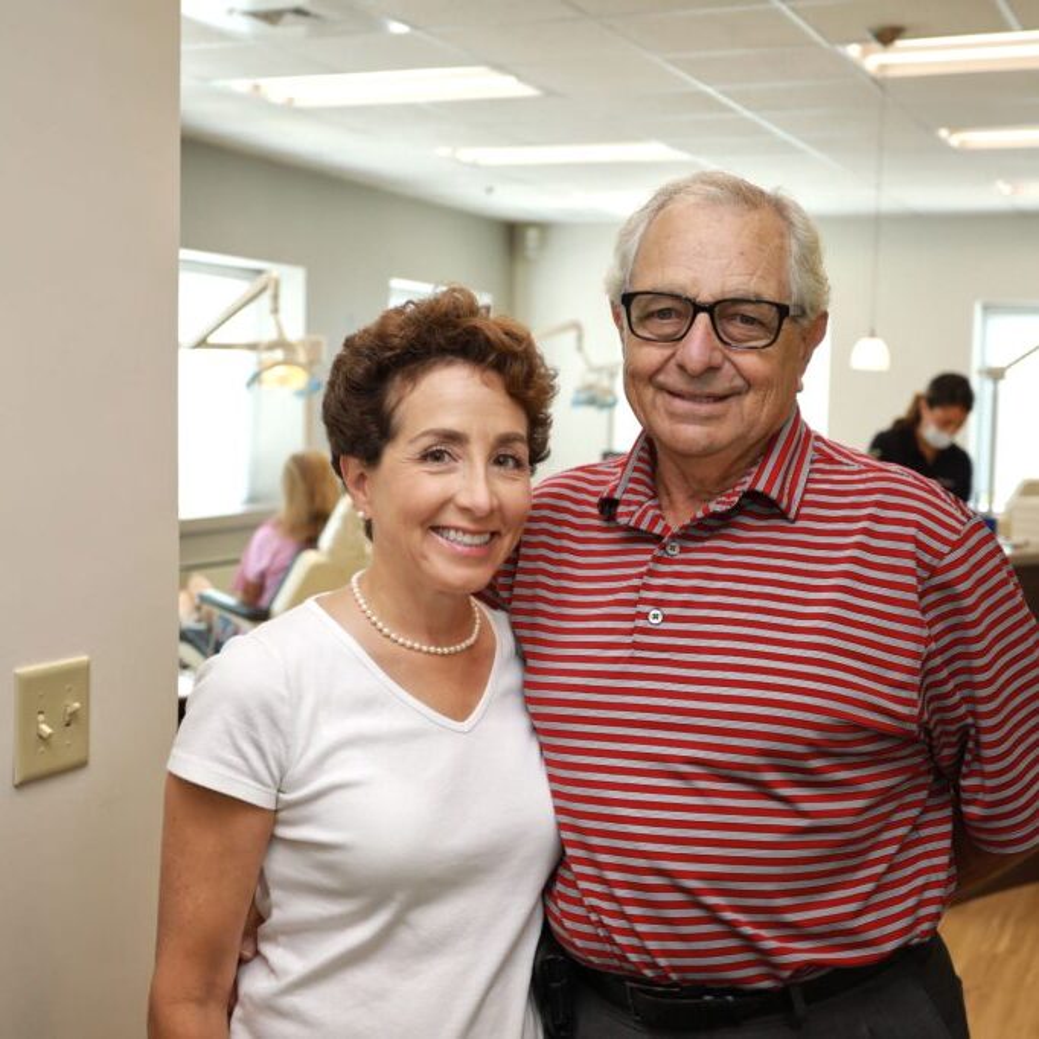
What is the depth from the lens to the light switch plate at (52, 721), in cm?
144.0
